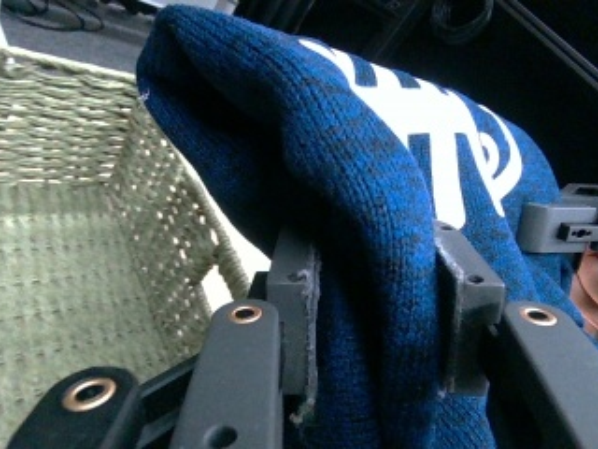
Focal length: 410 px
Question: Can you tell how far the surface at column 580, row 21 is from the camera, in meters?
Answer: 1.258 m

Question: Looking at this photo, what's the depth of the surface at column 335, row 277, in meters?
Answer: 0.090 m

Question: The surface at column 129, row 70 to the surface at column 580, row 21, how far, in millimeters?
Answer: 1705 mm

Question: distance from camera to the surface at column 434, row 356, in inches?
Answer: 3.1 in

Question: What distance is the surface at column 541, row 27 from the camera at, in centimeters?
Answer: 132.2 cm

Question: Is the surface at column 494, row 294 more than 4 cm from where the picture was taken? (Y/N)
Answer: Y

